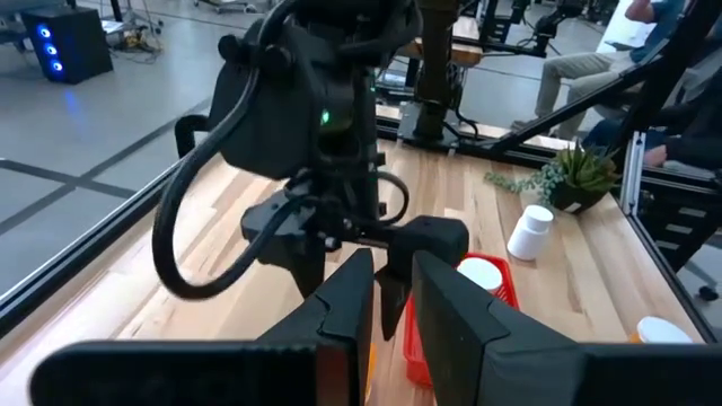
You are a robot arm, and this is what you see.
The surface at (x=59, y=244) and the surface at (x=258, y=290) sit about 159 cm from each other.
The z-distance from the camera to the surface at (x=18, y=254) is 145 cm.
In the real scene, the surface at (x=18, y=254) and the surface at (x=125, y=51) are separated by 287 cm, point to point.
